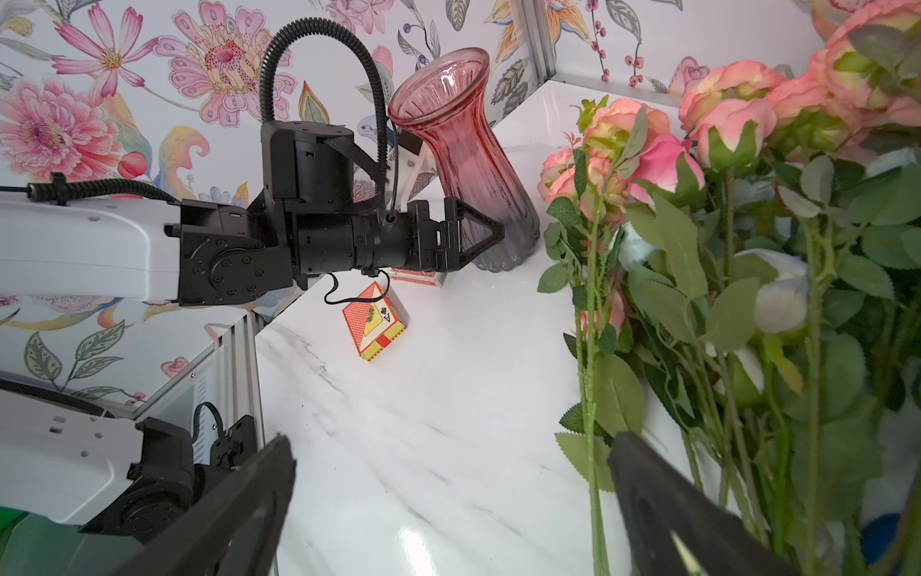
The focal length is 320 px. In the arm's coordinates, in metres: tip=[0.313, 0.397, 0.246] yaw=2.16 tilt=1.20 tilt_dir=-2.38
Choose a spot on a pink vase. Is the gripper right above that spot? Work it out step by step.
Pink vase: at (455, 87)
Spot straight below the gripper: (567, 528)
Offset right in the image ≈ -0.005 m
Offset up in the image ≈ 0.296 m
Image right, in the arm's axes = (cos(yaw), sin(yaw)) = (cos(2.16), sin(2.16)) = (-0.556, 0.831)
Image up, in the arm's axes = (-sin(yaw), cos(yaw)) = (-0.831, -0.556)
Move = offset right × image right + offset up × image up = -0.005 × (-0.556, 0.831) + 0.296 × (-0.831, -0.556) = (-0.243, -0.169) m
Goal = tip + move = (0.313, 0.397) + (-0.243, -0.169) = (0.070, 0.228) m
Distance to move = √((-0.243)² + (-0.169)²) = 0.296 m
Lined up (within 0.02 m)? 0.296 ≥ 0.02, so no
